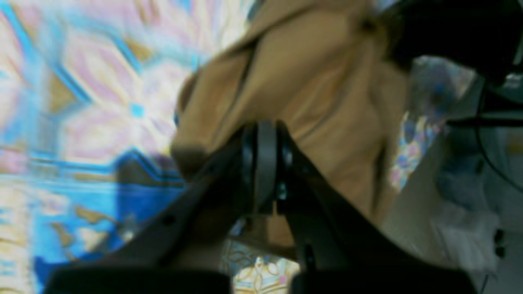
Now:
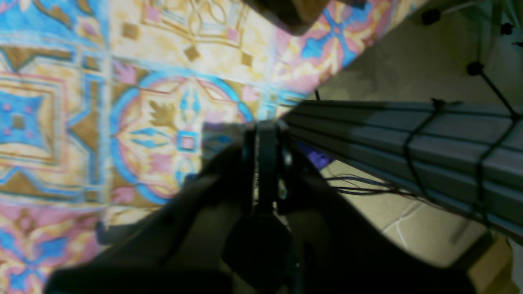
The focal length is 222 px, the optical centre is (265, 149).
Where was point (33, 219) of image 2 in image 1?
out of view
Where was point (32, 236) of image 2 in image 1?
out of view
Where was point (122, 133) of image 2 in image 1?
out of view
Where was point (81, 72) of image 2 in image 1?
out of view
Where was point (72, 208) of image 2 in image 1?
out of view
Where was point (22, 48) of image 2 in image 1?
out of view
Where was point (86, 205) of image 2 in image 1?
out of view
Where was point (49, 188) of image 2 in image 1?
out of view
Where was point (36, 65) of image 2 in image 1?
out of view
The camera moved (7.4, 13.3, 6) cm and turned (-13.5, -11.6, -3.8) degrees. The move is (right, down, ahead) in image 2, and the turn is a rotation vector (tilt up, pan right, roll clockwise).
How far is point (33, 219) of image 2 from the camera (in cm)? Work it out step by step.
In image 1: out of view, so can't triangulate
Estimated depth ≈ 13.0 cm
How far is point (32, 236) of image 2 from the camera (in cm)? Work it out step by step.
In image 1: out of view, so can't triangulate
Estimated depth ≈ 13.1 cm
